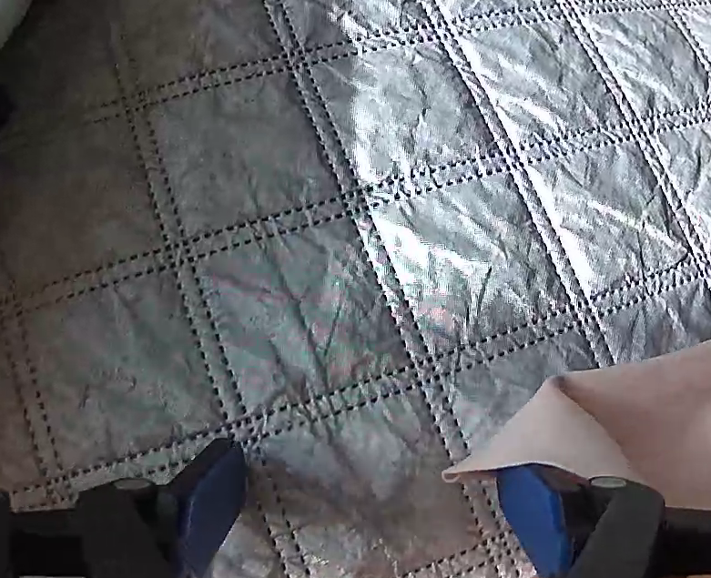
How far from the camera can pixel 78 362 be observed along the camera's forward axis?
16.3 centimetres

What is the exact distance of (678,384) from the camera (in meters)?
0.173

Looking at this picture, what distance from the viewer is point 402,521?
0.533 feet

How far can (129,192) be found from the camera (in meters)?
0.179

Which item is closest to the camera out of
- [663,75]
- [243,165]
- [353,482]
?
[353,482]

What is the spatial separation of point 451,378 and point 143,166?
0.337 feet

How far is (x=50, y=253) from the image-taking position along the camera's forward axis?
17.0 cm

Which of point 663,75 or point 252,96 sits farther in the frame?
point 663,75

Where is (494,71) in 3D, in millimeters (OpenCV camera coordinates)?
(44, -69, 205)

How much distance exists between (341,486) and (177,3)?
153mm

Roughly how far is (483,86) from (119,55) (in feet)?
0.372

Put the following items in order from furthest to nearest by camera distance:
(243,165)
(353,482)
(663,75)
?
(663,75), (243,165), (353,482)

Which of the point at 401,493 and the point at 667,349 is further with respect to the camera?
the point at 667,349

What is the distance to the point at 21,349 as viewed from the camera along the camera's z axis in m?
0.162

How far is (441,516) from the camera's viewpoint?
0.164m

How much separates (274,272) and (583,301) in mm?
87

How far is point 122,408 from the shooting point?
0.162m

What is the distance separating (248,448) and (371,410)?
0.032m

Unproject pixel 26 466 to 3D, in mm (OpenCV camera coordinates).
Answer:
(-84, 45, 154)

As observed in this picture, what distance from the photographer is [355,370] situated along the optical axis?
0.172 metres

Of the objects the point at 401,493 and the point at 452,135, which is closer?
the point at 401,493

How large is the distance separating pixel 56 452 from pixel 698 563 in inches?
5.70

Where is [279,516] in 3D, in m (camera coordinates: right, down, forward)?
(-0.019, 0.056, 0.160)
